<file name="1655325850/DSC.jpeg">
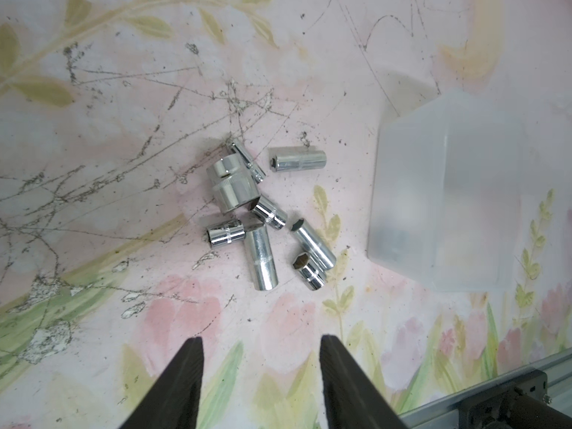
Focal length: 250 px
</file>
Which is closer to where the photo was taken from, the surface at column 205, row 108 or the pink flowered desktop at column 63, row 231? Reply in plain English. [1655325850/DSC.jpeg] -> Closer: the pink flowered desktop at column 63, row 231
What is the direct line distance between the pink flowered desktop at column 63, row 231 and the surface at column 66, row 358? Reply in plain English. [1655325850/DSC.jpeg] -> Around 0.076 m, point to point.
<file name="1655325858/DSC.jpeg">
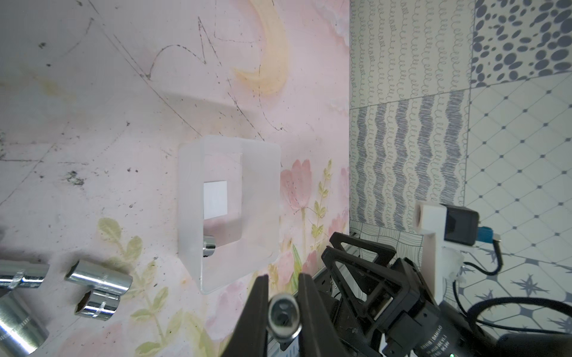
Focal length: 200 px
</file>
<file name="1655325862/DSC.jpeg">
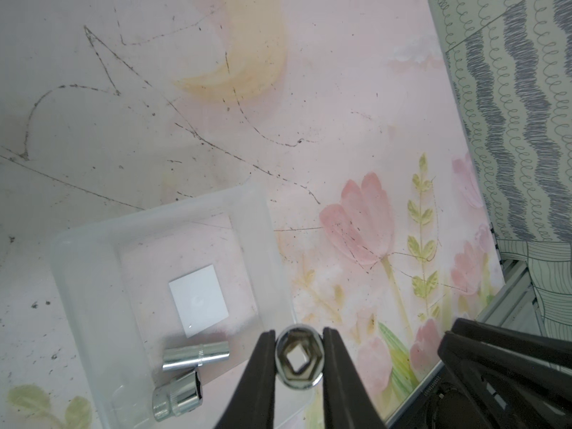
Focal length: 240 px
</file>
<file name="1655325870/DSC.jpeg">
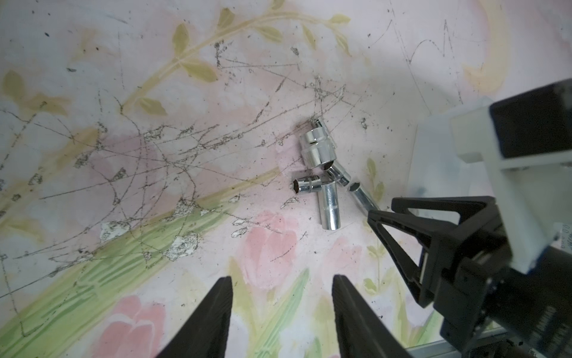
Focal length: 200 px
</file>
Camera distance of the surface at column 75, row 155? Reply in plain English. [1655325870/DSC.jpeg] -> It's about 0.147 m away.
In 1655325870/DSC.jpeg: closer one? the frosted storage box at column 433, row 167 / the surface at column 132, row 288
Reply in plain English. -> The surface at column 132, row 288 is closest.
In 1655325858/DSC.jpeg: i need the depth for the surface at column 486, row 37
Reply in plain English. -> 0.437 m from the camera.
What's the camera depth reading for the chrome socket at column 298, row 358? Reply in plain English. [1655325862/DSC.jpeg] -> It's 0.089 m away.
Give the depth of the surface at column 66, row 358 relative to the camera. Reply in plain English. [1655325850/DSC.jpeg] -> Approximately 0.147 m.
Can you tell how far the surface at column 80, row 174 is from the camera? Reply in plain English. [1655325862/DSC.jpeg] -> Approximately 0.180 m.
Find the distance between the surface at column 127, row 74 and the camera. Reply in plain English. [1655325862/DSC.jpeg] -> Estimated at 0.193 m.
